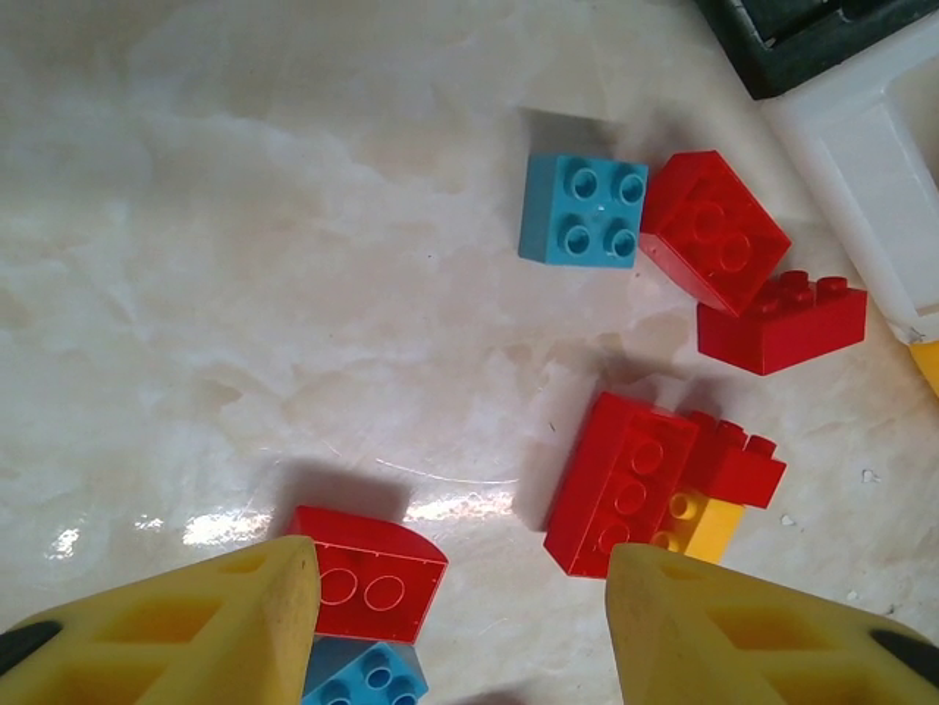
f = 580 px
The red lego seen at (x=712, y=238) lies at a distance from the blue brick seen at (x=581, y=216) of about 0.05 m.
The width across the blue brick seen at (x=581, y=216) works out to 0.04 m.
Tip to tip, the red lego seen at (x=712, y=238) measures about 0.05 m.
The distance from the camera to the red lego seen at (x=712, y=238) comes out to 0.19 m.
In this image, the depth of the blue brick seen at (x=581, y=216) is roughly 0.17 m.
